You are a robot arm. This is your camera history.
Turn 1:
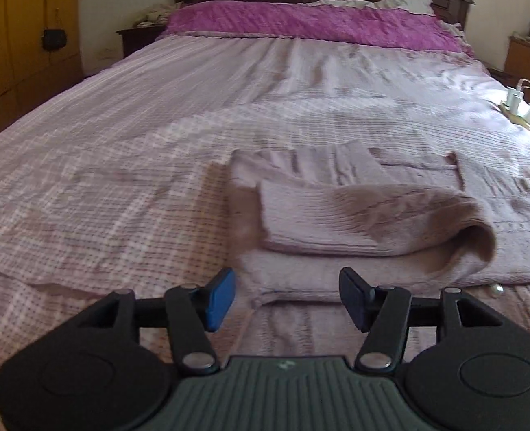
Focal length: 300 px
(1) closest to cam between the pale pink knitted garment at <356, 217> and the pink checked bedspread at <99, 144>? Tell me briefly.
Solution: Looks like the pale pink knitted garment.
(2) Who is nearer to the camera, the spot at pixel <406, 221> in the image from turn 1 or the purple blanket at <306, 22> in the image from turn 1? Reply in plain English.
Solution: The spot at pixel <406, 221> in the image from turn 1, it seems.
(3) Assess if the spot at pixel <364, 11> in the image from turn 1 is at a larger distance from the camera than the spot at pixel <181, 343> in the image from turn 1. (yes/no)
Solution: yes
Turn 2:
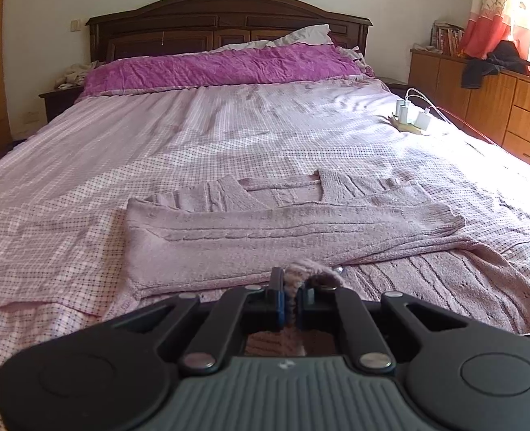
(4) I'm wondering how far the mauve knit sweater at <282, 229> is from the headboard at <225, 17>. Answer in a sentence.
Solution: They're about 201.6 centimeters apart.
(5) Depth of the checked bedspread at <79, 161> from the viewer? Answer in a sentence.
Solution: It's 58.4 centimeters away.
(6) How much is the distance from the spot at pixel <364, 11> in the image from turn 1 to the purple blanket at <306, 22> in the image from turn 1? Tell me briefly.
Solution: Best guess: 42.9 centimeters.
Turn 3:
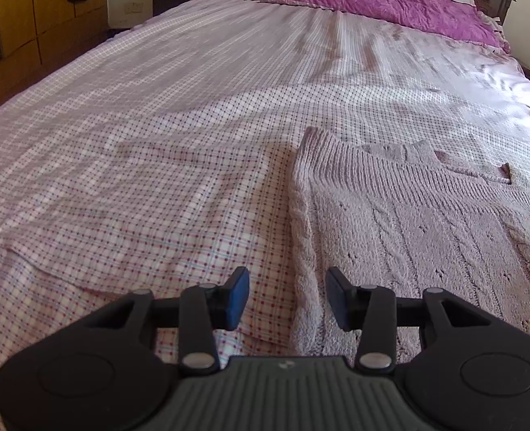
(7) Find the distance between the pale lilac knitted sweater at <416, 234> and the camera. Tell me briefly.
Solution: About 24.4 centimeters.
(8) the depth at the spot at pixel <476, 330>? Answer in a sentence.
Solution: Its depth is about 6.0 centimeters.
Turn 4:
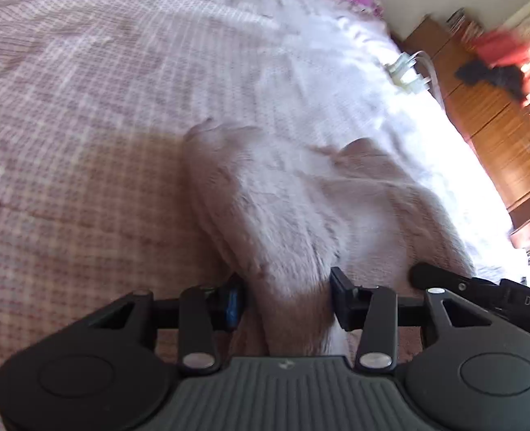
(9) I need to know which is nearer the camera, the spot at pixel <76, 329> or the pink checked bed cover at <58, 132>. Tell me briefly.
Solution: The spot at pixel <76, 329>.
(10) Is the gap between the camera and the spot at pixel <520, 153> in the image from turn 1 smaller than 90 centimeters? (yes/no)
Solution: yes
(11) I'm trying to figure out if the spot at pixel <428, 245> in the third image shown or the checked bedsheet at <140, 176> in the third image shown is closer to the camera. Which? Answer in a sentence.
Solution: The spot at pixel <428, 245> in the third image shown is closest.
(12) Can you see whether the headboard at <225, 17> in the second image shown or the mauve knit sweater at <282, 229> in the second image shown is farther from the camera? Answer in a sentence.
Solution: That's the headboard.
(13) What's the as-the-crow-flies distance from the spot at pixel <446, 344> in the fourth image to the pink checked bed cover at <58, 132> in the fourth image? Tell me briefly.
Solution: Looks like 24.0 centimeters.
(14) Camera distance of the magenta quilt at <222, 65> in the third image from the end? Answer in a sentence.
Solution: The camera is 146.5 centimeters from the magenta quilt at <222, 65> in the third image from the end.
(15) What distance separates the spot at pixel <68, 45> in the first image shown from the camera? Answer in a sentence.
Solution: That's 174.0 centimeters.
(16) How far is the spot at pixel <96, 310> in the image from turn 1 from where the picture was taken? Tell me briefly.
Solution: Estimated at 8.3 centimeters.
